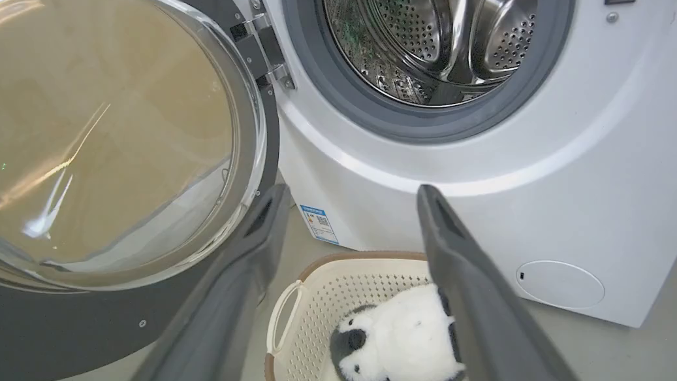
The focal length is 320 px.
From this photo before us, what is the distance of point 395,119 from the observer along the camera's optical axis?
1.534 feet

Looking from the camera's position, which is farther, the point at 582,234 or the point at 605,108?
the point at 582,234

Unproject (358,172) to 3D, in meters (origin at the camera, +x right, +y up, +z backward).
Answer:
(0.033, 0.031, -0.539)

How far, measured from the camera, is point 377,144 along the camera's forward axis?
1.639 feet

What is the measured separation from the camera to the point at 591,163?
12.94 inches

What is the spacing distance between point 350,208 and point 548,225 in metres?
0.33

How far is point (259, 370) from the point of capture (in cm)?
60.0

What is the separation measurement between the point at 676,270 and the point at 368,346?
0.54m

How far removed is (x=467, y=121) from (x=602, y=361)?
1.343 ft

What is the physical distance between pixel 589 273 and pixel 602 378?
15.7 centimetres

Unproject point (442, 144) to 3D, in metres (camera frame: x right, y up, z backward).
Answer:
(0.144, 0.064, -0.437)

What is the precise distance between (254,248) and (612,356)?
608mm

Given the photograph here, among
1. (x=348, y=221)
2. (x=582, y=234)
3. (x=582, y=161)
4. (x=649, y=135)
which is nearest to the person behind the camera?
(x=649, y=135)

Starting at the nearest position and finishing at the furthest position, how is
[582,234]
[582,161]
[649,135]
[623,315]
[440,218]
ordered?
[440,218] < [649,135] < [582,161] < [582,234] < [623,315]

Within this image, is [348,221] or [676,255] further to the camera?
[348,221]

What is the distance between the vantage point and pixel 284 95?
53.2 centimetres

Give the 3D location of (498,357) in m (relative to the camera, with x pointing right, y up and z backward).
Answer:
(0.031, -0.032, -0.062)

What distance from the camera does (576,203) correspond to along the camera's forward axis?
0.37 meters

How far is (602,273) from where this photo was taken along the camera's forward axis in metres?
0.41

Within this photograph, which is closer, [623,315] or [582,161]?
[582,161]

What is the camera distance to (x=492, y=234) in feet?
1.54

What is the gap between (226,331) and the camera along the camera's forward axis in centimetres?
6.6

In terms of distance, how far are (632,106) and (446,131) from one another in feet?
0.63
